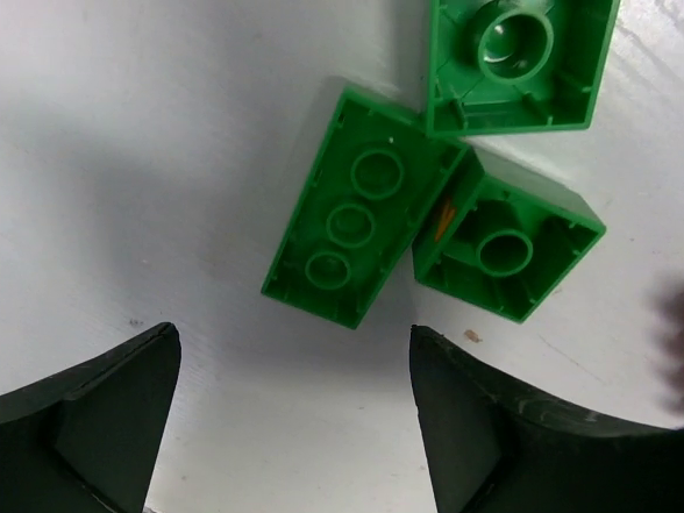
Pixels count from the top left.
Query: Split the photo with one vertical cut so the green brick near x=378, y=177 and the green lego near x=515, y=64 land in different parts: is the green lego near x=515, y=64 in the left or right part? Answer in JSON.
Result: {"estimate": "right"}
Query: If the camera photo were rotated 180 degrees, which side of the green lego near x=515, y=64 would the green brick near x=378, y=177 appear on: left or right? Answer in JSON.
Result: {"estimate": "right"}
